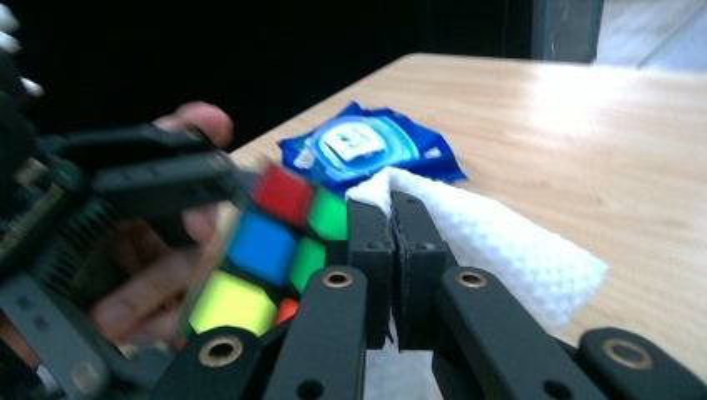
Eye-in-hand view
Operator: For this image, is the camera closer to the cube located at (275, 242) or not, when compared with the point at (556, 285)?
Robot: no
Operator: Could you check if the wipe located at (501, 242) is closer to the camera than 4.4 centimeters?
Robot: no
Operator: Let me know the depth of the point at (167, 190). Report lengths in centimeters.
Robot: 13.6 centimeters
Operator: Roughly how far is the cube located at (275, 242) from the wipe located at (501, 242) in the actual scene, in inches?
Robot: 3.0 inches
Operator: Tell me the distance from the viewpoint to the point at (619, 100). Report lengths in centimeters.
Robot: 37.5 centimeters
